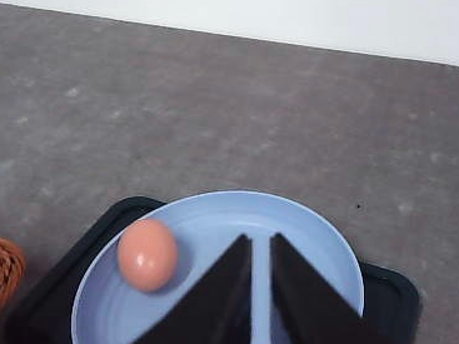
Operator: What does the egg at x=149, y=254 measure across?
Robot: 0.044 meters
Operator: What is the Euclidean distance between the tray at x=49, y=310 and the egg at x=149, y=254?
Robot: 0.087 meters
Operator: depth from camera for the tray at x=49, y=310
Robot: 0.418 meters
